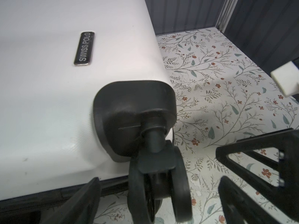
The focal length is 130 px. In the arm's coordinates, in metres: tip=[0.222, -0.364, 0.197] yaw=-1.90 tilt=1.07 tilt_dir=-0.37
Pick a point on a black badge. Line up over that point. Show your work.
Black badge: pixel (84, 49)
Going straight down, the gripper lands at: (158, 185)
Error right in the image ≈ -0.077 m
Error up in the image ≈ 0.111 m
Image right, in the arm's axes = (cos(yaw), sin(yaw)) = (cos(-1.90), sin(-1.90)) = (-0.323, -0.946)
Image up, in the arm's axes = (-sin(yaw), cos(yaw)) = (0.946, -0.323)
Move = error right * image right + error up * image up = -0.077 * (-0.323, -0.946) + 0.111 * (0.946, -0.323) = (0.130, 0.037) m
Goal = tip + move = (0.222, -0.364) + (0.130, 0.037) = (0.352, -0.327) m
Distance to move = sqrt(0.130^2 + 0.037^2) = 0.135 m
Lined up before the move (within 0.02 m)? 0.135 >= 0.02, so no
